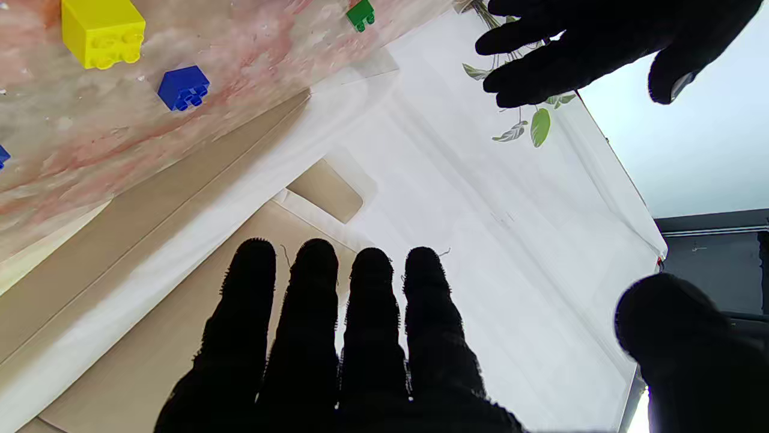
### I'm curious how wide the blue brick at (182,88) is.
approx. 46 millimeters

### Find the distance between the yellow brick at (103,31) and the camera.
approx. 171 millimeters

